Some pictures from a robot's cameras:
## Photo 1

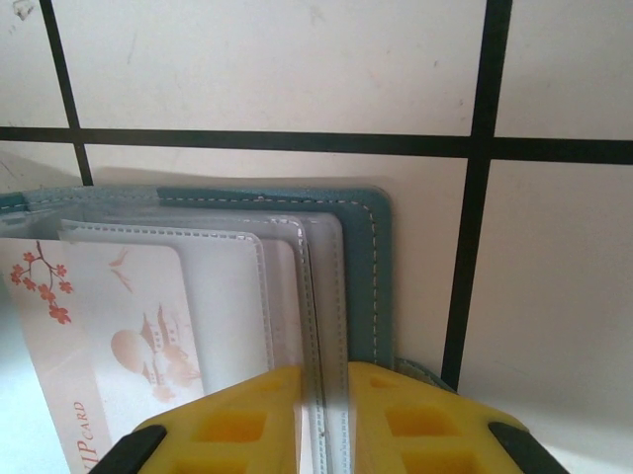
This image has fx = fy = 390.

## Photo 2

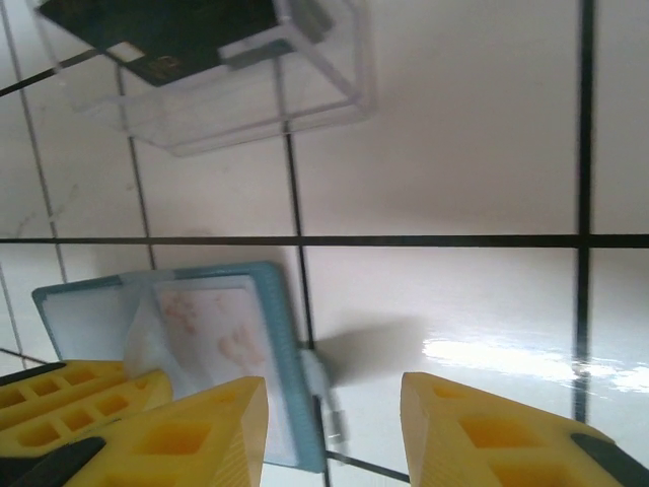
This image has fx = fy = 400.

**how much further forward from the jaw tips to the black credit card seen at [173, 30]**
Approx. 86 mm.

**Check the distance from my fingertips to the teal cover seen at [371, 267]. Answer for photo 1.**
32 mm, roughly.

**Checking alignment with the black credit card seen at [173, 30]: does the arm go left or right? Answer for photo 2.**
Hmm, left.

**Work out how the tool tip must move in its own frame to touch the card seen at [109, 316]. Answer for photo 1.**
About 54 mm to the left, 12 mm up and 10 mm forward.

